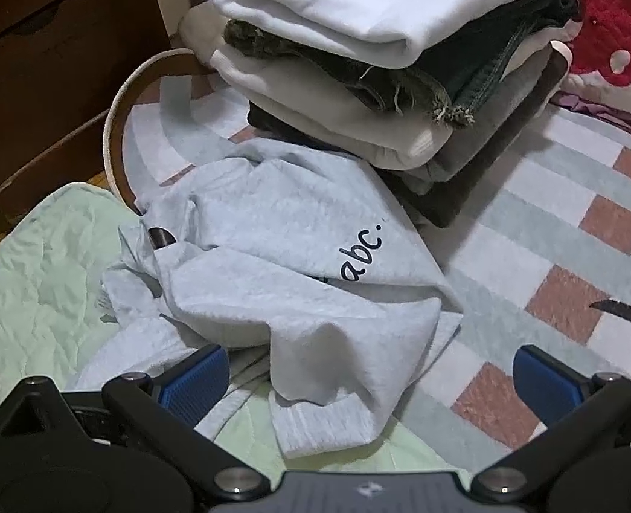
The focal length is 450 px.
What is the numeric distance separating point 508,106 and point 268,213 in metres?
0.246

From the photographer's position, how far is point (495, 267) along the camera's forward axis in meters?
0.410

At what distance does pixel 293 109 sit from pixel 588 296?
329 millimetres

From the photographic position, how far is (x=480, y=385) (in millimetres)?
341

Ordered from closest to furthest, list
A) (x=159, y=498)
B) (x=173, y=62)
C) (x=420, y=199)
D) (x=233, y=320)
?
1. (x=159, y=498)
2. (x=233, y=320)
3. (x=420, y=199)
4. (x=173, y=62)

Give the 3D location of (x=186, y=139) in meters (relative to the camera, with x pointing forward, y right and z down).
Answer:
(0.615, -0.187, -0.164)

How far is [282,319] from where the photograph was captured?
258 mm

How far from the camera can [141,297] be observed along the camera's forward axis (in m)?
0.396

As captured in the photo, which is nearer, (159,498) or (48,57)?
(159,498)

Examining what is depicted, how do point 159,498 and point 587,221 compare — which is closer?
point 159,498

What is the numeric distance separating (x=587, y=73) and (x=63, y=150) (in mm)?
752

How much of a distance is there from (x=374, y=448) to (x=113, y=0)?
1.964 ft

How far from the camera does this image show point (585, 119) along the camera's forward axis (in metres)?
0.539

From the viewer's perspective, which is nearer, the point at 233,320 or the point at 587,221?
the point at 233,320

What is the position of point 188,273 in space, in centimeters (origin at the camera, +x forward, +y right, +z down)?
(29.9, -8.6, 1.1)

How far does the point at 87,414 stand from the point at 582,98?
695 millimetres

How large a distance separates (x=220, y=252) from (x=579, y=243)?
35.2 centimetres

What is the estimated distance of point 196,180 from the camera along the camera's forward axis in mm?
413

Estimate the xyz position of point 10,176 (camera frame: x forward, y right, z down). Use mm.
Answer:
(513, -424, -106)

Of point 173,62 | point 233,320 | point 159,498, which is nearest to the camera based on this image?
point 159,498

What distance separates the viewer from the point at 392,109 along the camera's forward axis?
32.4 cm

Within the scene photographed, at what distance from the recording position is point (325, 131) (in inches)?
15.62

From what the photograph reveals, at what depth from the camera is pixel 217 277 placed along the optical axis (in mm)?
305
